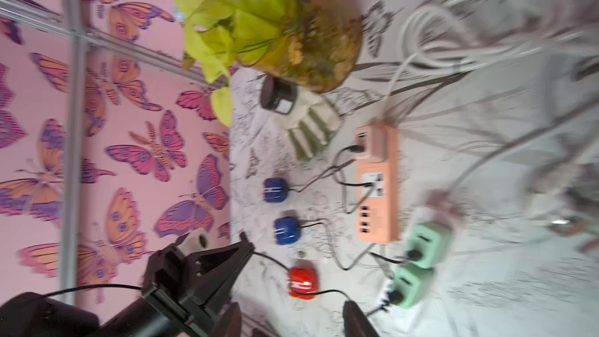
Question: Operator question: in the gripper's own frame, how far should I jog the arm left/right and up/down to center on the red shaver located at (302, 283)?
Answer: right by 19 millimetres, then down by 255 millimetres

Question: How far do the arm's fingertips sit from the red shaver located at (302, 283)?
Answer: 354 millimetres

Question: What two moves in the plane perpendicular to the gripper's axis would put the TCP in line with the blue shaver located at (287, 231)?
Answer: left by 12 millimetres, then down by 196 millimetres

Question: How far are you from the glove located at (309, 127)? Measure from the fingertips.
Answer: 396 millimetres

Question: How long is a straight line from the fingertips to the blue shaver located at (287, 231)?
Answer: 373 millimetres

